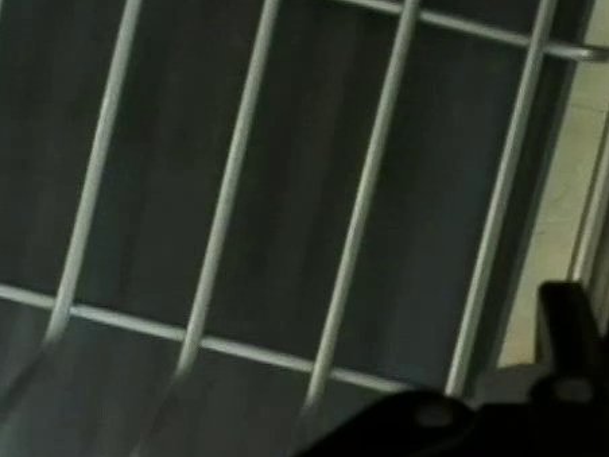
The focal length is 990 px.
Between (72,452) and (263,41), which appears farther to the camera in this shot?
(72,452)

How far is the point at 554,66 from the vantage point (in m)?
0.22

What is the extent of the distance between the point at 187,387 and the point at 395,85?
85mm

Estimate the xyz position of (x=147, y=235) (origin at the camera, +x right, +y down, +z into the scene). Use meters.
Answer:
(-0.035, 0.002, 0.230)

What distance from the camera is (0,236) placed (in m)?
0.23

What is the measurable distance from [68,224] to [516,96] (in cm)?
10.5

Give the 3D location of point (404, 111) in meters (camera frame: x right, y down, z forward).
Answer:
(0.023, -0.026, 0.222)

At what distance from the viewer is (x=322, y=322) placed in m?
0.23

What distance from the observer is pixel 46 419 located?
239mm

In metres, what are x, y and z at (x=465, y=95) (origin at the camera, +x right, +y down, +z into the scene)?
(0.037, -0.030, 0.221)

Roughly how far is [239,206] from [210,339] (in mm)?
32

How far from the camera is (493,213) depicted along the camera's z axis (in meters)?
0.22

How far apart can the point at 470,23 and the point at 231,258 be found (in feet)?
0.25

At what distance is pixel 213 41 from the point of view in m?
0.22

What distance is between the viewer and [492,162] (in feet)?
0.73

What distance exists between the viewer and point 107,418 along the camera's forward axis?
238mm

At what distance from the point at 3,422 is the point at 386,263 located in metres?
0.10

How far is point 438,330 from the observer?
229mm

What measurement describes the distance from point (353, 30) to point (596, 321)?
98mm
